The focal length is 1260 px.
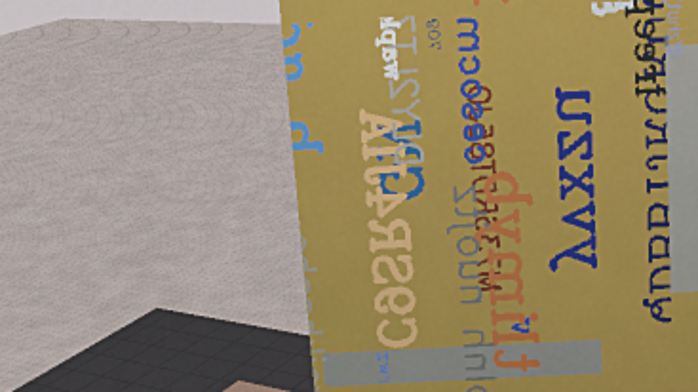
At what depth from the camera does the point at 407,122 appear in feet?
0.785

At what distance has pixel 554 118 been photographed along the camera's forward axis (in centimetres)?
23.8

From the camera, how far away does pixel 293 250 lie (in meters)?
2.805

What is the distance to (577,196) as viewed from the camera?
242 mm

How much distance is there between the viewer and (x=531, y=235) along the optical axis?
24.5cm
